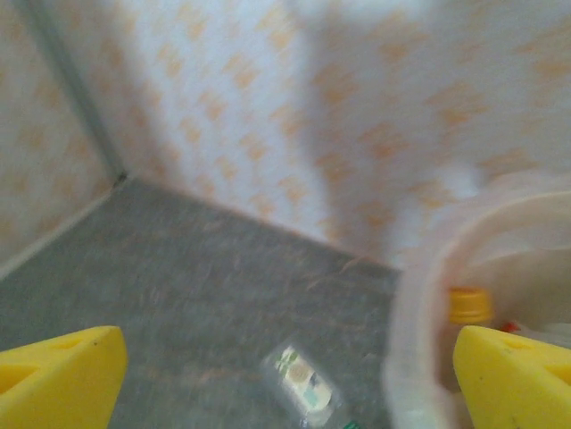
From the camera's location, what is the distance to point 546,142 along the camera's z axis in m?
0.344

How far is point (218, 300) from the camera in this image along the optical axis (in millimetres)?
548

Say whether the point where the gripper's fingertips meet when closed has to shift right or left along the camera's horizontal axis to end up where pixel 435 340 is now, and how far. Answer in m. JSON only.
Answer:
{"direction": "right", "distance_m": 0.077}

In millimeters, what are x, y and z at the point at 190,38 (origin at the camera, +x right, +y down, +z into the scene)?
(-143, -250, 501)

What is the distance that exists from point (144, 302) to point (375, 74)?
475 mm

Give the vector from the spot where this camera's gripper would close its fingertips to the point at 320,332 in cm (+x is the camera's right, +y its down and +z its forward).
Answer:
(4.4, 13.6, 40.0)

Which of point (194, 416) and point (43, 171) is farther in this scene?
point (43, 171)

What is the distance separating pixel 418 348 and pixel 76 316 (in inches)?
22.16

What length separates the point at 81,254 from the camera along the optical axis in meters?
0.648

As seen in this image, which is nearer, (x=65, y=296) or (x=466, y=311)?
(x=466, y=311)

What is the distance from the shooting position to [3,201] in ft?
2.227

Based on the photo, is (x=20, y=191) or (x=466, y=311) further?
(x=20, y=191)

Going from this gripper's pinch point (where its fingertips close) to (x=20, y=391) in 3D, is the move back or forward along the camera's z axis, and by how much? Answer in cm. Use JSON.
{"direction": "back", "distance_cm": 3.3}

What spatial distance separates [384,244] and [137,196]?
53.6 cm

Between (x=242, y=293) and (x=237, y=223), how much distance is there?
0.162m

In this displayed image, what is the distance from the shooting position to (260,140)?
55.4cm

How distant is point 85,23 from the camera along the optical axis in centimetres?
60.2

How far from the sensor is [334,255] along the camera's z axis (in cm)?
59.5

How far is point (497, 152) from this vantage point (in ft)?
1.226

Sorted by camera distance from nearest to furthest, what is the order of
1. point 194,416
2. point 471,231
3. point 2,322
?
point 471,231, point 194,416, point 2,322

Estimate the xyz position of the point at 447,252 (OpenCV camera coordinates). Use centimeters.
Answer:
(9.6, 2.5, 21.1)

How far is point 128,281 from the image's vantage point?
59.1cm

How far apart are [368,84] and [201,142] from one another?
343mm

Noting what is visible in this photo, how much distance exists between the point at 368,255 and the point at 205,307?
27.6 centimetres

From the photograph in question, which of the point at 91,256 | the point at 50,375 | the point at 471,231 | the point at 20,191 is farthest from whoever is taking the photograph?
the point at 20,191

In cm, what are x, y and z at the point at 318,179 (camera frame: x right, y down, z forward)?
(4.6, -5.0, 53.8)

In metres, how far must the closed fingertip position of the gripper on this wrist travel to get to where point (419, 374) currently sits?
0.096
